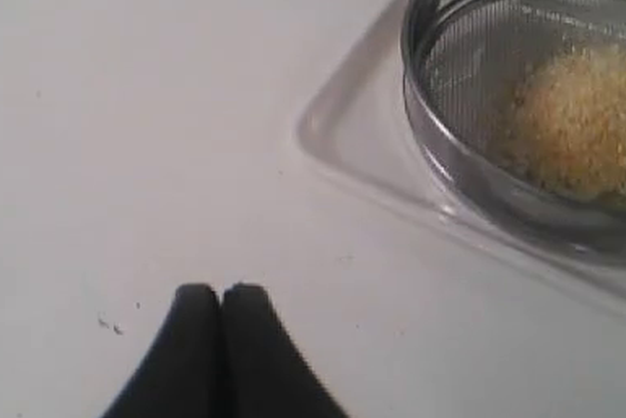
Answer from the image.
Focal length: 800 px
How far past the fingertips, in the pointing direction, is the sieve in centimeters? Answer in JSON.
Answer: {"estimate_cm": 37.2}
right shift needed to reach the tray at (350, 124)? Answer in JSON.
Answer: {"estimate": true}
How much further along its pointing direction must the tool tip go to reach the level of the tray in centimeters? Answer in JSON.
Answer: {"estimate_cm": 32.0}
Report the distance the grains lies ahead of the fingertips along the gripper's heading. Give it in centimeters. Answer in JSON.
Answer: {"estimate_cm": 28.1}
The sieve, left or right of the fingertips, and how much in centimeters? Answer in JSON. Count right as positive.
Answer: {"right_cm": 14.6}
